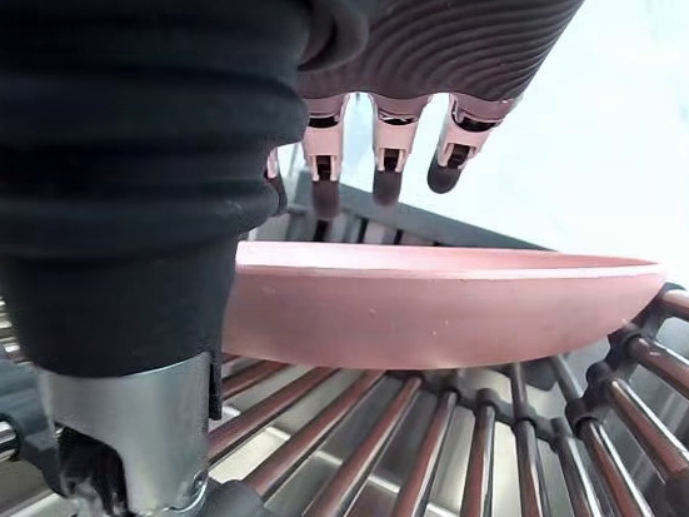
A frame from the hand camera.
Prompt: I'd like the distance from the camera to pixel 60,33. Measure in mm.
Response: 38

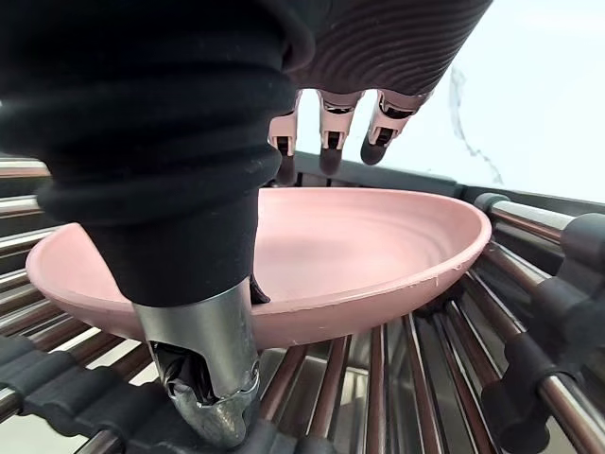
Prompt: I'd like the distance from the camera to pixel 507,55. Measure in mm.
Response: 351

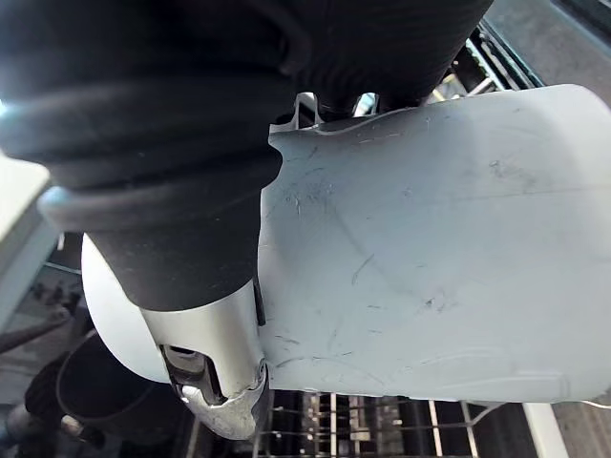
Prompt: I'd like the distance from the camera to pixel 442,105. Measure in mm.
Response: 75

